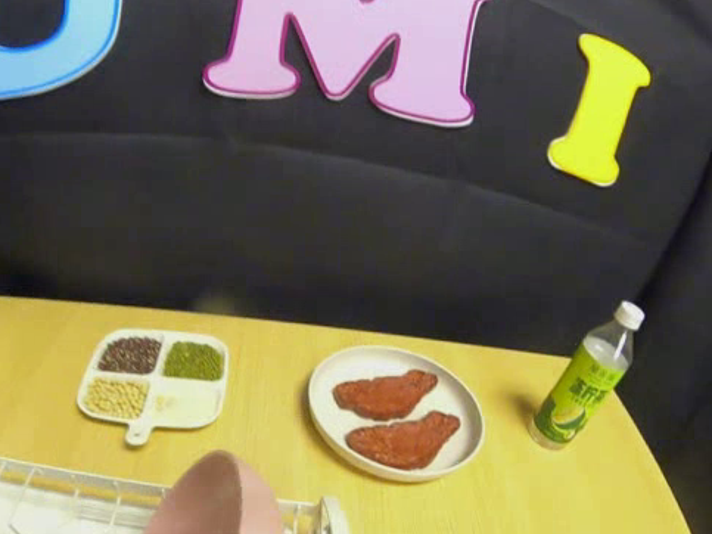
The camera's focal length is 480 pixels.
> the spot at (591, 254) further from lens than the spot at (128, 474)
yes
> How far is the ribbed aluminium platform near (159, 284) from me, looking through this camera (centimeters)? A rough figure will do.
no ribbed aluminium platform in this image
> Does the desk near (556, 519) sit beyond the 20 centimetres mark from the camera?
yes
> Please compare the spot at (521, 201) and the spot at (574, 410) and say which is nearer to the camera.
spot at (574, 410)
